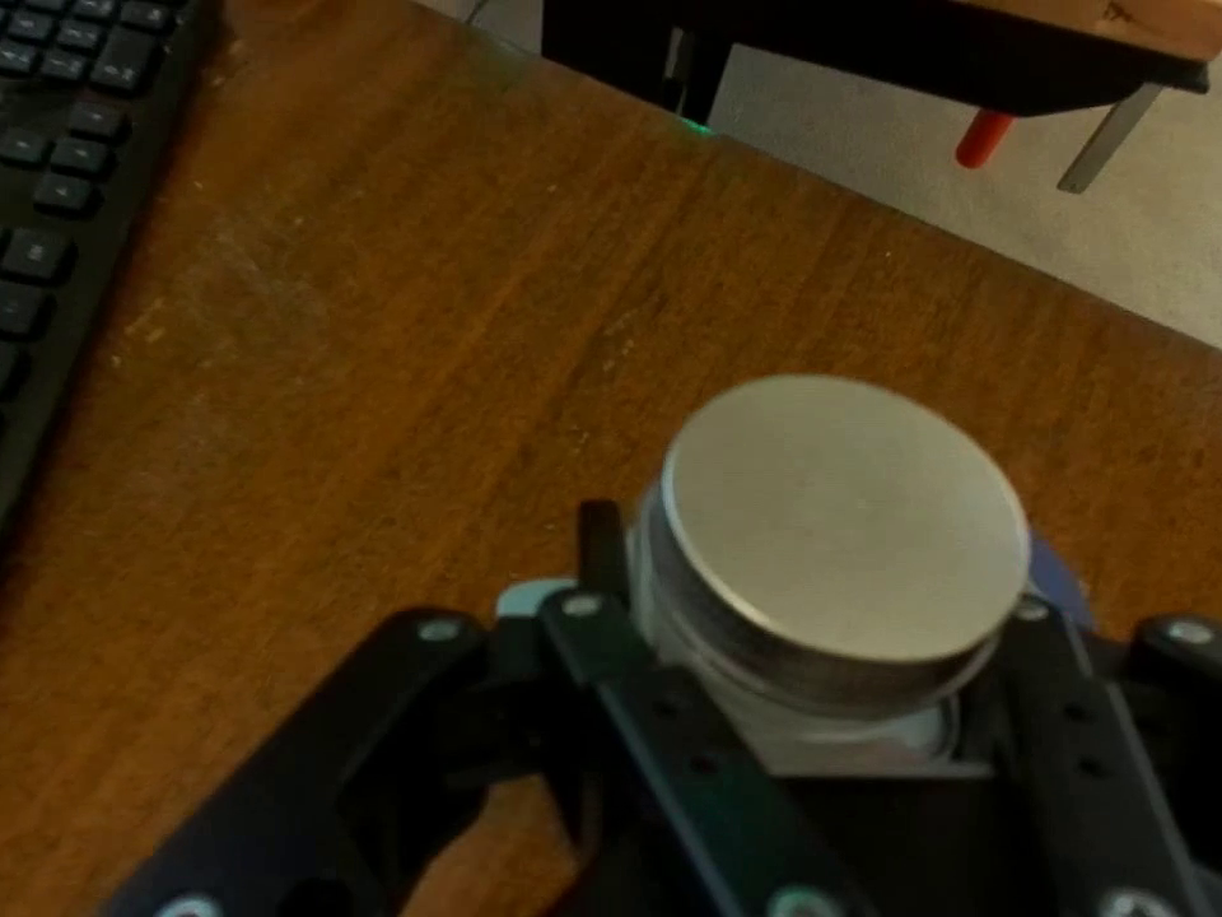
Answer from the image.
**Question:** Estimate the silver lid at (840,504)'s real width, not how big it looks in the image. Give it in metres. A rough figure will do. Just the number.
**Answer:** 0.04

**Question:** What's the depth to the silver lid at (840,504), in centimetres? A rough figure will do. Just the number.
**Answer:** 11

